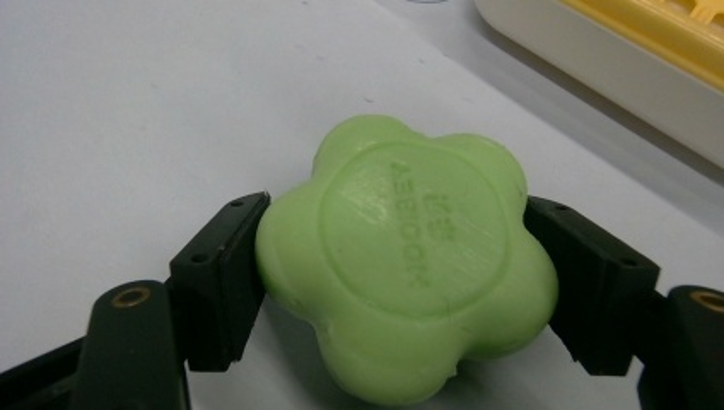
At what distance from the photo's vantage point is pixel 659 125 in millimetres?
118

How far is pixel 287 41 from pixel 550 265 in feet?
0.390

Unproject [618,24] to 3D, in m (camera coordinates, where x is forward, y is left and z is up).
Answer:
(0.105, -0.074, 0.052)

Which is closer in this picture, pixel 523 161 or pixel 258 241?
pixel 258 241

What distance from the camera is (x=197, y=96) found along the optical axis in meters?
0.127

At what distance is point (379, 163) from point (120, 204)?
3.29 inches

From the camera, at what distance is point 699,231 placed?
11.5 centimetres

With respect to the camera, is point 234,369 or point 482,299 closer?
point 482,299

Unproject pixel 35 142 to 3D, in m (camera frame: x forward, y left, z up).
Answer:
(0.118, 0.105, 0.020)

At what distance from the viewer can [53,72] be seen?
12.9cm

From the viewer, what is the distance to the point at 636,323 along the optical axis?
6.7 cm

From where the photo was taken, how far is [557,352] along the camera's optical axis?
99 mm

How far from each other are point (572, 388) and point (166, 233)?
0.393 feet

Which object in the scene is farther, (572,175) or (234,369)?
(572,175)

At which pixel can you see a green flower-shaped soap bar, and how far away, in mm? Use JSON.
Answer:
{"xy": [405, 251], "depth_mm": 72}

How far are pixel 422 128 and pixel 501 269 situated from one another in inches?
2.61

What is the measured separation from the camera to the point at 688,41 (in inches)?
3.89

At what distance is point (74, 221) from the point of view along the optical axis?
0.356 ft
